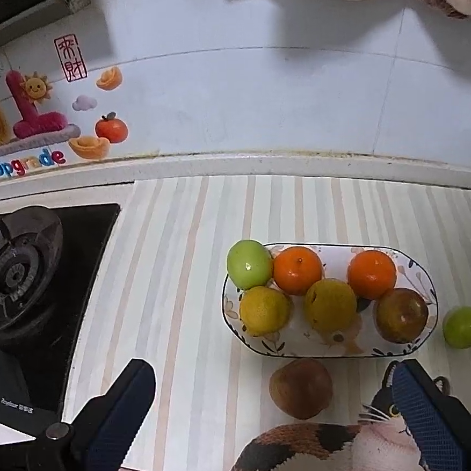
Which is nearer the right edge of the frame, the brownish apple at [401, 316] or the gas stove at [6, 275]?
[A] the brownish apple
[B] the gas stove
A
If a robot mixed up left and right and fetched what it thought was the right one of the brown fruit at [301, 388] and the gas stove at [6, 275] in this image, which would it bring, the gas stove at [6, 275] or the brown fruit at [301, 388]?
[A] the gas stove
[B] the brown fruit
A
